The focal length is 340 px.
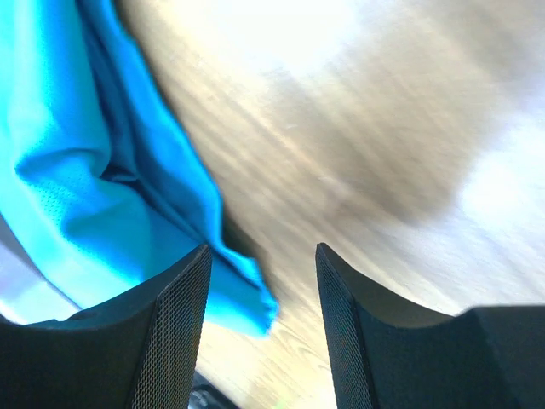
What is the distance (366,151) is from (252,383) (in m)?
0.276

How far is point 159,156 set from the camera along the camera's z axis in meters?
0.174

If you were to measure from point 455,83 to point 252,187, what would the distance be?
96mm

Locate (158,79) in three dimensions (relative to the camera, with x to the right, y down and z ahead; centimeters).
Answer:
(-5.2, -5.8, 15.2)

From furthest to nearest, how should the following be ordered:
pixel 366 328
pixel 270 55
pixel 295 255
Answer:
1. pixel 295 255
2. pixel 270 55
3. pixel 366 328

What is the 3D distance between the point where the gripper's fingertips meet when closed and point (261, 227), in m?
0.032

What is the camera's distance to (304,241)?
171mm

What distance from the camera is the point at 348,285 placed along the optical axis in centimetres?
9.5

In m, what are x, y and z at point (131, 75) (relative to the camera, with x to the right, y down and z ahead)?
(-0.064, -0.059, 0.149)

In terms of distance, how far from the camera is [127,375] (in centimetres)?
6.8

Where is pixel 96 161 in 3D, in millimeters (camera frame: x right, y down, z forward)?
(-77, -20, 146)

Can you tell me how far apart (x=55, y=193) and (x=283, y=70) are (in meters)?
0.100

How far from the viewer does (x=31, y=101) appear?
12.5cm

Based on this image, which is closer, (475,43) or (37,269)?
(475,43)

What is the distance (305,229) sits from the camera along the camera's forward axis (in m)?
0.166

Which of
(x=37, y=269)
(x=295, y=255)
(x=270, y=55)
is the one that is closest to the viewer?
(x=270, y=55)

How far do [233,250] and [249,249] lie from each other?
0.012 m

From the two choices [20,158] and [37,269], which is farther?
[37,269]

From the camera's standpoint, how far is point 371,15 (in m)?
0.101

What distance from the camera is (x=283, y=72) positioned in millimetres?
124

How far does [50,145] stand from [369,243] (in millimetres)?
138

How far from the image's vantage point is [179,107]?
0.513ft

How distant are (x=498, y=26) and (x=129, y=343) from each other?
4.73 inches

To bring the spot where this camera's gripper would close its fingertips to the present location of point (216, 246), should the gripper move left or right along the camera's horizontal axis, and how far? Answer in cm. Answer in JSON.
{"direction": "left", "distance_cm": 2.8}

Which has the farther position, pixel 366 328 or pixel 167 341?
pixel 167 341

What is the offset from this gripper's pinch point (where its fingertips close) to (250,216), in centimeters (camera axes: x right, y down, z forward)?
(-0.7, -1.4, 2.9)

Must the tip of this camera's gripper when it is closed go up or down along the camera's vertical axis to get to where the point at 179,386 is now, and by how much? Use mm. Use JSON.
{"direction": "down", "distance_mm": 36}
